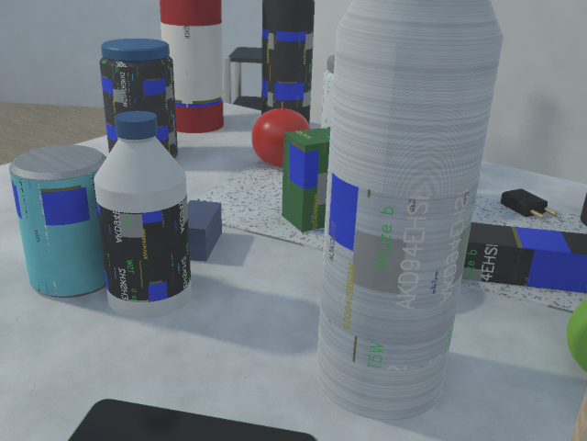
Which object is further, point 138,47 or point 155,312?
point 138,47

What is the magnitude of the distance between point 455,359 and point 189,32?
607mm

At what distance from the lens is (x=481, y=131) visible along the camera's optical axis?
323mm

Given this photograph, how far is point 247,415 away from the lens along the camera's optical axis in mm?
387

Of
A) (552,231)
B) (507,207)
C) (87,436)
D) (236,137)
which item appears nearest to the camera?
(87,436)

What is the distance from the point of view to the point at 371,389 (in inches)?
14.89

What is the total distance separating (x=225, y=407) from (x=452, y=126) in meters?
0.226

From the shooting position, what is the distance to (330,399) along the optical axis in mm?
403

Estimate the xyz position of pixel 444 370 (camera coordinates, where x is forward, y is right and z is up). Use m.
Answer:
(0.398, 0.099, -0.098)

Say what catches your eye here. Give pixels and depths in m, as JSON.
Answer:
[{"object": "block", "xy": [204, 228], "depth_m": 0.552}, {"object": "can", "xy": [60, 219], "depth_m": 0.468}]

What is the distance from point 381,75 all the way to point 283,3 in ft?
1.954

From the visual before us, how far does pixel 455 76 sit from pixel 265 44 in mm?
631

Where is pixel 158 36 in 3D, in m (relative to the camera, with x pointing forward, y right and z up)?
(3.911, -0.871, 1.184)

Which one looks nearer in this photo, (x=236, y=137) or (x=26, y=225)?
(x=26, y=225)

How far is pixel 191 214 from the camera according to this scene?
578 millimetres

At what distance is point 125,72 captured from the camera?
2.353 feet

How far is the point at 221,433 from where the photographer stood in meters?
0.362

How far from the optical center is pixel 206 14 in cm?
85.1
